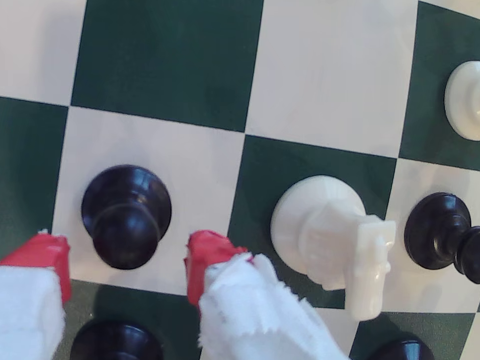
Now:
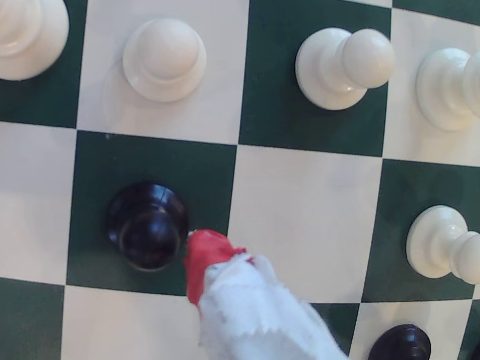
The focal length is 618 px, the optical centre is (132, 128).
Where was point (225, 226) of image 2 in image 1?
[254, 50]
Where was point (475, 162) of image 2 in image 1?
out of view
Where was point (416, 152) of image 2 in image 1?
[451, 1]
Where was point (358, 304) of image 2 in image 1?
[394, 161]
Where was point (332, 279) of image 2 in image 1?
[368, 126]
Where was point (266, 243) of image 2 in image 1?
[297, 74]
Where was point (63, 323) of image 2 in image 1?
[64, 155]
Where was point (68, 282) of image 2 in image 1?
[74, 104]
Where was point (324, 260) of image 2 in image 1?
[360, 103]
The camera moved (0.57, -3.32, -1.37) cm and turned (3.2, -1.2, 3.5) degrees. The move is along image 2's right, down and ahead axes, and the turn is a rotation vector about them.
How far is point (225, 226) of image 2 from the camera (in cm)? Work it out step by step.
Same point in image 1: (254, 50)
Lens distortion: small
Without the rotation = (254, 50) rotated by (-3.2, 1.2, -3.5) degrees = (263, 77)
Shift in y = 77 - 226 = -149 px
Pixels from centre = 77 - 128 = -51 px
Depth = (focal length * move down - pixels from centre * move ahead) / shift = (618 * (-3.32) - (-51) * (-1.37)) / (-149) = (-2051.76 - 69.87) / (-149) = -2121.63 / (-149) = 14.2 cm
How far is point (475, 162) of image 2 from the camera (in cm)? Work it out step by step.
Same point in image 1: out of view, so can't triangulate
Depth ~ 13.5 cm
